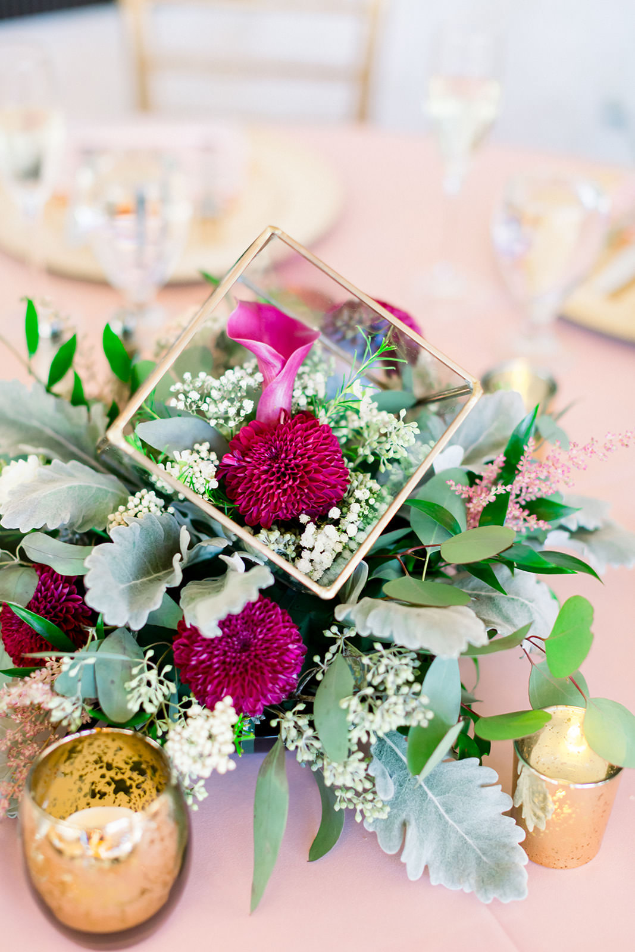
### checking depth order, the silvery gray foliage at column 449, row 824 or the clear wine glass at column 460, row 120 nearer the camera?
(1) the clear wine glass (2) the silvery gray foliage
2

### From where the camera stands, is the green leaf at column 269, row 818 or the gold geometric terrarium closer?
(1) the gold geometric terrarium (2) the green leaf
2

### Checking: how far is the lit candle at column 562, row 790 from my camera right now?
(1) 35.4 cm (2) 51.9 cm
2

